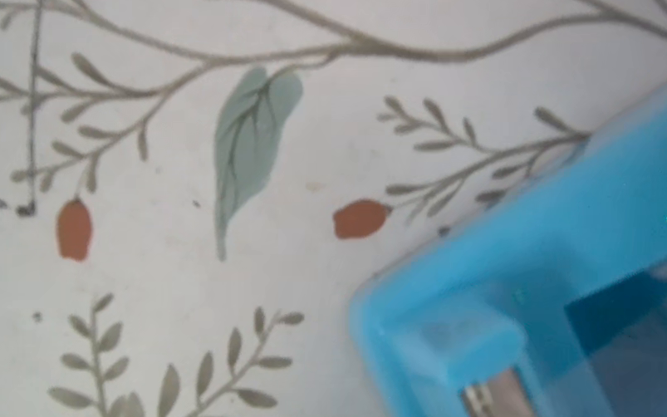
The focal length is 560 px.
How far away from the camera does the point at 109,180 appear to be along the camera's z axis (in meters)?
0.102

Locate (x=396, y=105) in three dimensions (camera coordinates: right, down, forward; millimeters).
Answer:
(12, -17, 106)

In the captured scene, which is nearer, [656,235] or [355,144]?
[656,235]

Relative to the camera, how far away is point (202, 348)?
0.098 metres

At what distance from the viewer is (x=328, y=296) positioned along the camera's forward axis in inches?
3.95

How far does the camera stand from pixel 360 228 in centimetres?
10.2

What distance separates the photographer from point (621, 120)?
0.106 metres

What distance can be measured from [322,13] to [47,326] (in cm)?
7.2

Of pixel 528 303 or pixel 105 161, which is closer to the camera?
pixel 528 303

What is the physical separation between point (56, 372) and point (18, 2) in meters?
0.061

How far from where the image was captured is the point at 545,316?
76mm

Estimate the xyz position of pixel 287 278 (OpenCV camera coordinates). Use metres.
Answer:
(-0.008, 0.012, 0.101)

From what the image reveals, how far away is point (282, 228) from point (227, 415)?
33 millimetres

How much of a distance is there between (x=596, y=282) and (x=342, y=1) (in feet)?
0.213

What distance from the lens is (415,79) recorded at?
106mm

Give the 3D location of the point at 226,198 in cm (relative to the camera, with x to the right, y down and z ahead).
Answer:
(-1.9, -0.1, 10.2)

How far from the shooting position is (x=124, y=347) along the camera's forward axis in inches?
3.86

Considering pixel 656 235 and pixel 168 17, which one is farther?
pixel 168 17

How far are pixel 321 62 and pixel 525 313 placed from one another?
0.184 feet

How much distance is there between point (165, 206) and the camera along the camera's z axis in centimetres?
10.2

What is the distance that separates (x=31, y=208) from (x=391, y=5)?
0.239 ft
